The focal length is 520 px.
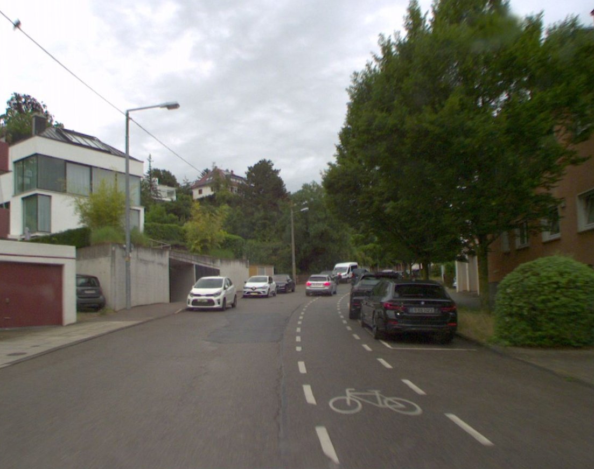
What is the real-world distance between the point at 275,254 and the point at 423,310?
6736cm

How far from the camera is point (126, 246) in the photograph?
22.0m

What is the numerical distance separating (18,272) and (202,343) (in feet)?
26.0

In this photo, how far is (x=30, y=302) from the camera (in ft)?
52.2

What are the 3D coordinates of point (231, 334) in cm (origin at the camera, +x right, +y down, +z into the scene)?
(-181, 262, 1351)

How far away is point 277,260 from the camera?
70936 mm

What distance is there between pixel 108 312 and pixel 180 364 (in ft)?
41.9

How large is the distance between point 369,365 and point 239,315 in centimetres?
1149

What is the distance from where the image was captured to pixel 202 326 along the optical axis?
1563 centimetres

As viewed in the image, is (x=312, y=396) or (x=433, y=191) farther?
(x=433, y=191)

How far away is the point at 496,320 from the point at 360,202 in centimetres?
928

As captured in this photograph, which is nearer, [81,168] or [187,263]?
[187,263]

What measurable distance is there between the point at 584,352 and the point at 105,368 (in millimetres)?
9004

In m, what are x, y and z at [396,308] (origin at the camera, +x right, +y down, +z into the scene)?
(2.16, 1.72, 12.25)

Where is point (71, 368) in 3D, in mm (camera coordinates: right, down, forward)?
(-3902, 2248, 8390)

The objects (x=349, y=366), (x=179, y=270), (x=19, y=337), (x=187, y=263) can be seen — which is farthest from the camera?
(x=179, y=270)

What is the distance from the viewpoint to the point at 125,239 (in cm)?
2549

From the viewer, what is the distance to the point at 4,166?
19.8m

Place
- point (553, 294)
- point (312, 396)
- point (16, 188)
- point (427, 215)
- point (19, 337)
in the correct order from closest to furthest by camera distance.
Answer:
point (312, 396) → point (553, 294) → point (19, 337) → point (427, 215) → point (16, 188)

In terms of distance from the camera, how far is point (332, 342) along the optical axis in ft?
40.2

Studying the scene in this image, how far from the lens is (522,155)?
15.2 metres

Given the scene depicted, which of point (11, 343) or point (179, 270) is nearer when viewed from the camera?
point (11, 343)

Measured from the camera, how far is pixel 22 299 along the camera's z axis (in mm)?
15682
